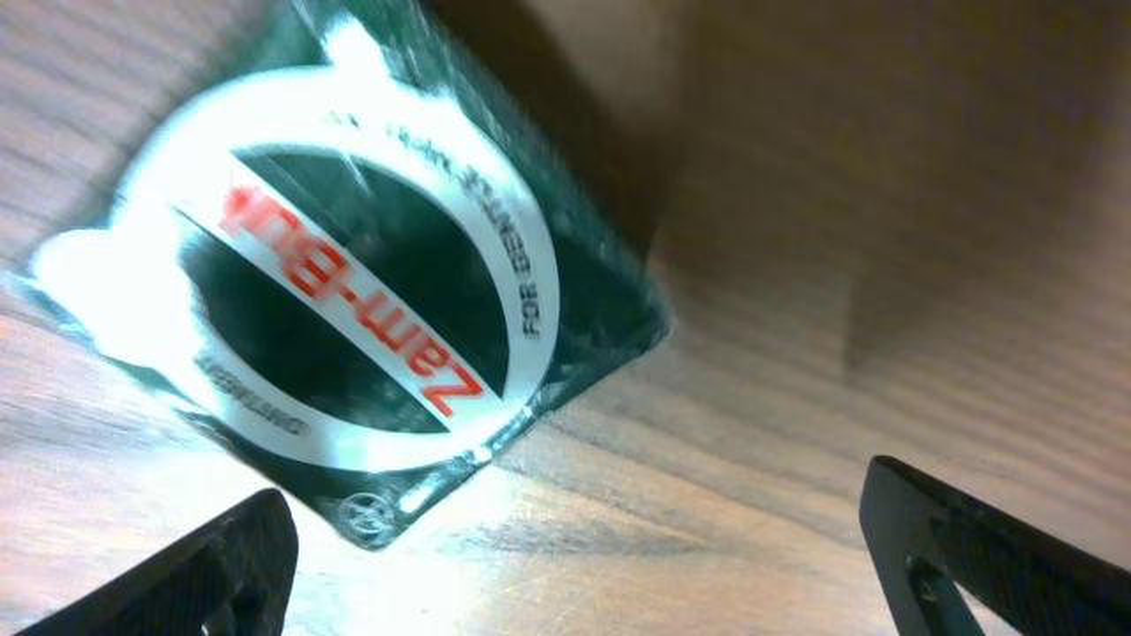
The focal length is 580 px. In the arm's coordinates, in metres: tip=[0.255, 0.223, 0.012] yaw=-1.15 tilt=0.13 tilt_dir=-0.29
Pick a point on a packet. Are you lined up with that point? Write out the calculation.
Packet: at (350, 274)
Spot straight below the gripper: (550, 455)
Offset right in the picture ≈ -0.028 m
Offset up in the picture ≈ 0.044 m
Picture right, in the arm's axes = (cos(yaw), sin(yaw)) = (cos(-1.15), sin(-1.15)) = (0.408, -0.913)
Picture up, in the arm's axes = (-sin(yaw), cos(yaw)) = (0.913, 0.408)
Move = offset right × picture right + offset up × picture up = -0.028 × (0.408, -0.913) + 0.044 × (0.913, 0.408) = (0.029, 0.044) m
New position = tip + move = (0.255, 0.223) + (0.029, 0.044) = (0.284, 0.267) m
Distance to move = √(0.029² + 0.044²) = 0.053 m
Lined up (within 0.02 m)? 0.053 ≥ 0.02, so no
